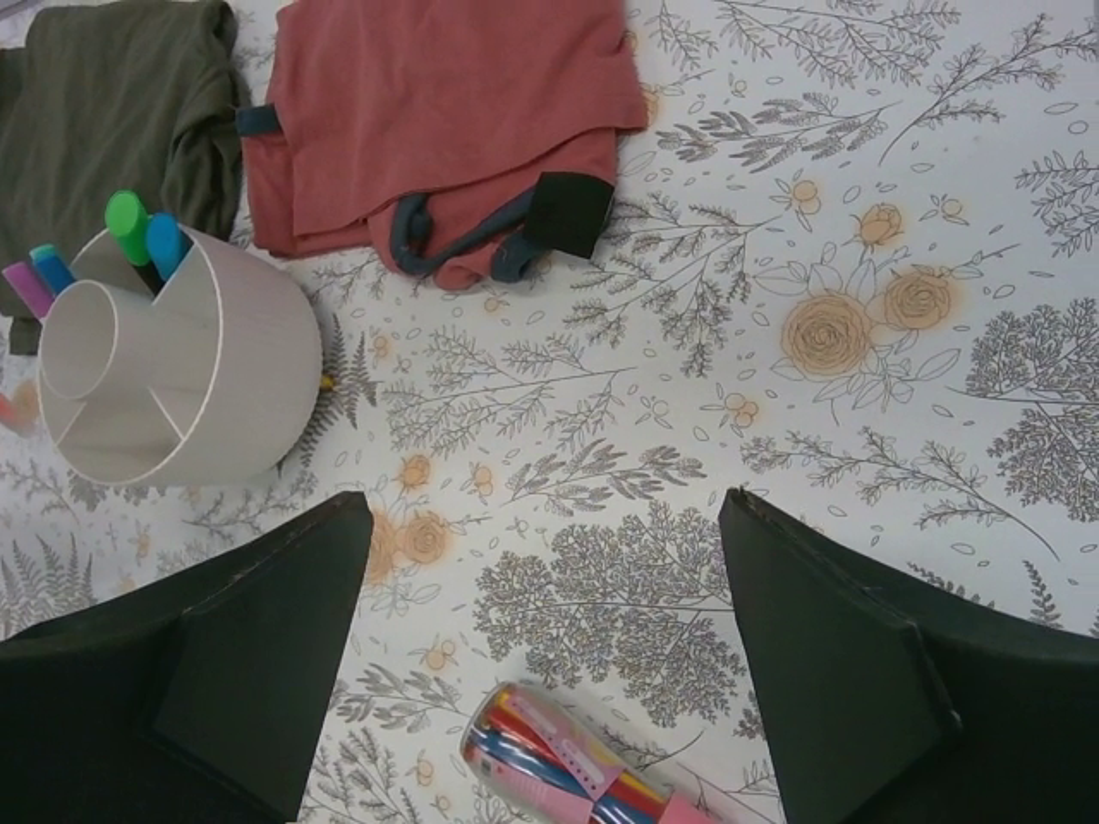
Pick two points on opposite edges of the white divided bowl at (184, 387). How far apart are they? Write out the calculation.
Physical span ~ 11.6 cm
Edges: (181, 265), (181, 484)
Apparent span = 484 - 265 = 219 px
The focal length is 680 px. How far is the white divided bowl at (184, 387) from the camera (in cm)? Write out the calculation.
Distance from the camera = focal length * physical span / apparent span = 680 * 11.6 / 219 = 36.0 cm
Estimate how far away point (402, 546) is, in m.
0.39
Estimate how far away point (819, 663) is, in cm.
9.5
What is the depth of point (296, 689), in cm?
10.7
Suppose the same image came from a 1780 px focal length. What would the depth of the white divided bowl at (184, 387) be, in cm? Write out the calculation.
Distance from the camera = focal length * physical span / apparent span = 1780 * 11.6 / 219 = 94.3 cm
